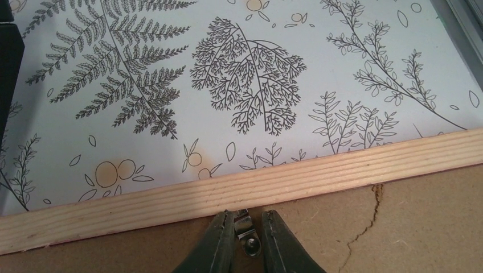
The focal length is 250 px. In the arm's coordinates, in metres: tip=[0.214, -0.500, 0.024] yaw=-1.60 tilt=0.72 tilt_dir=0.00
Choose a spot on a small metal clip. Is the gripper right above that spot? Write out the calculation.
Small metal clip: pixel (245, 232)
Going straight down, the gripper lands at: (247, 224)
Error right in the picture: about -0.001 m
Error up in the picture: about -0.003 m
Picture right, in the arm's axes = (cos(yaw), sin(yaw)) = (cos(-1.60), sin(-1.60)) = (-0.029, -1.000)
Picture up, in the arm's axes = (-sin(yaw), cos(yaw)) = (1.000, -0.029)
Move = error right * picture right + error up * picture up = -0.001 * (-0.029, -1.000) + (-0.003) * (1.000, -0.029) = (-0.003, 0.001) m
Target = tip + move = (0.214, -0.500) + (-0.003, 0.001) = (0.211, -0.499) m
Distance to move = sqrt((-0.003)^2 + 0.001^2) = 0.003 m
Lined up (within 0.02 m)? 0.003 < 0.02, so yes
